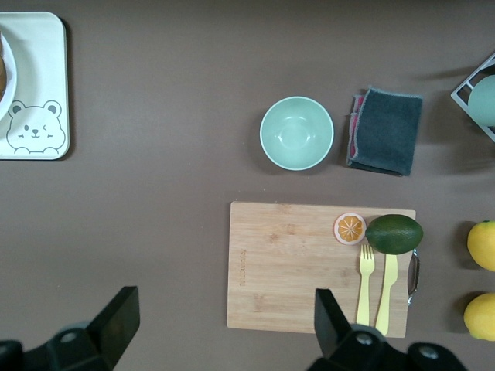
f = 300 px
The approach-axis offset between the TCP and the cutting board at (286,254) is 14.5 inches.
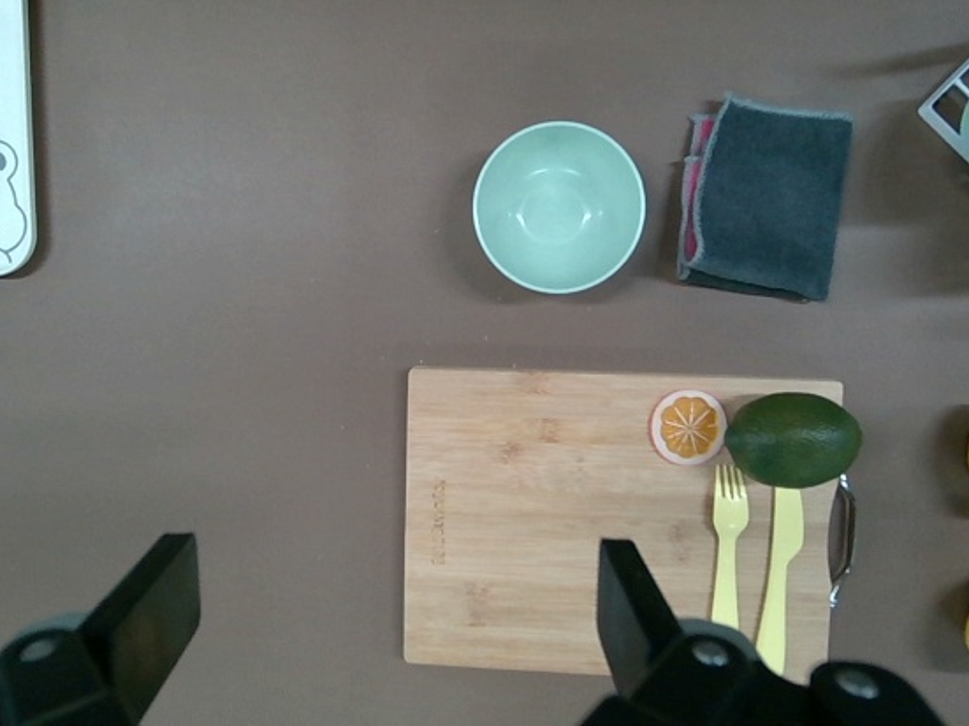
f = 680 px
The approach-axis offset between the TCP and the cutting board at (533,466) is 13.8 inches.
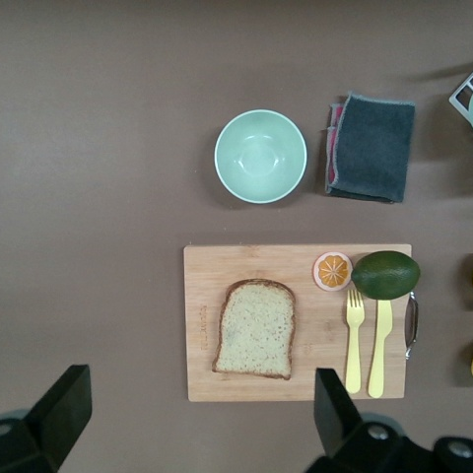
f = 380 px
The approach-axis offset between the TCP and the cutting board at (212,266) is 15.3 inches.
